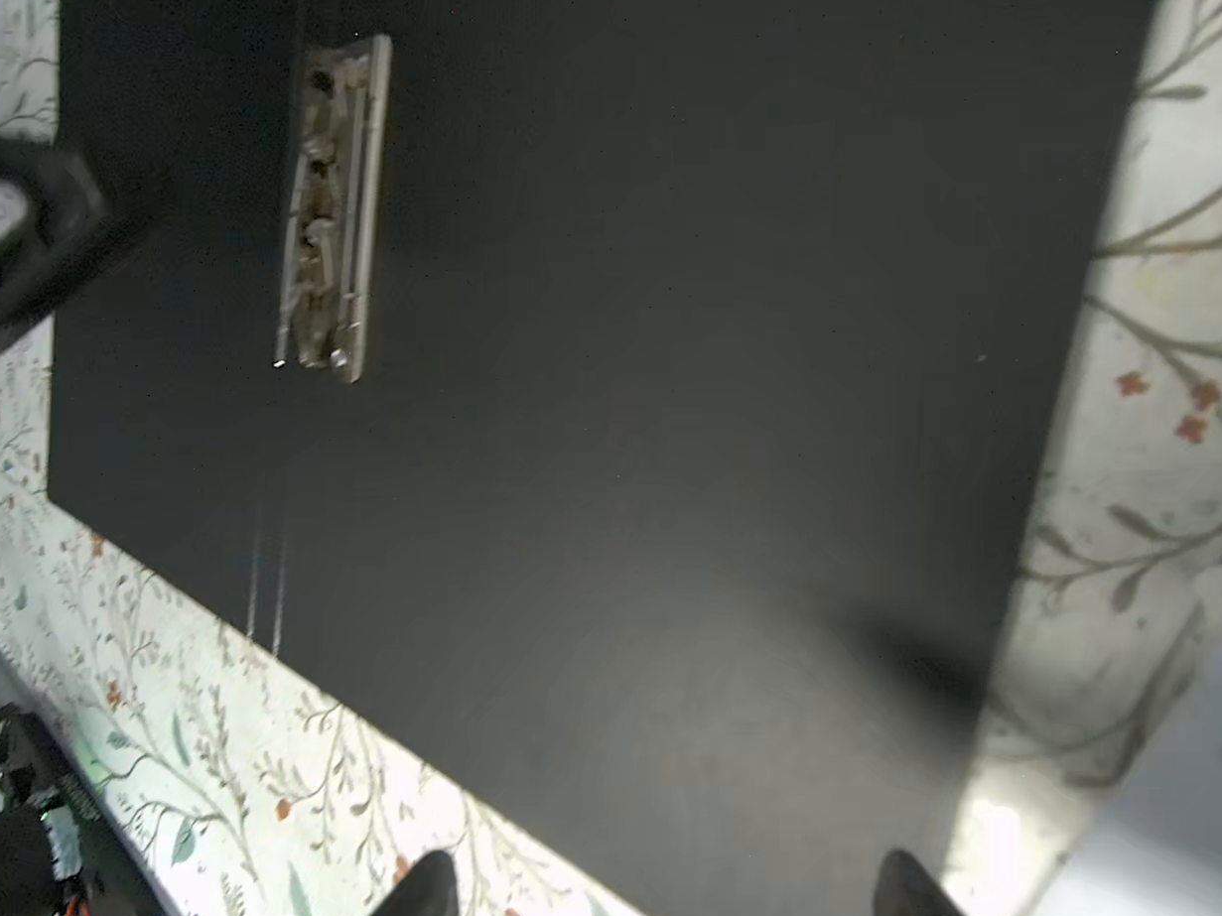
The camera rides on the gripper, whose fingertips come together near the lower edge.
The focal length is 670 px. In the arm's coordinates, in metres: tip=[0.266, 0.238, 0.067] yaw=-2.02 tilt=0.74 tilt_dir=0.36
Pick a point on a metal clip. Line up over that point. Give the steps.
Metal clip: pixel (347, 74)
Spot straight below the gripper: (805, 766)
Gap right in the image ≈ -0.153 m
Gap up in the image ≈ 0.185 m
Image right, in the arm's axes = (cos(yaw), sin(yaw)) = (cos(-2.02), sin(-2.02)) = (-0.434, -0.901)
Image up, in the arm's axes = (-sin(yaw), cos(yaw)) = (0.901, -0.434)
Move = gap right * image right + gap up * image up = -0.153 * (-0.434, -0.901) + 0.185 * (0.901, -0.434) = (0.233, 0.058) m
Goal = tip + move = (0.266, 0.238) + (0.233, 0.058) = (0.499, 0.296) m
Length of the move = sqrt(0.233^2 + 0.058^2) = 0.240 m
Lined up before the move (within 0.02 m)? 0.240 >= 0.02, so no
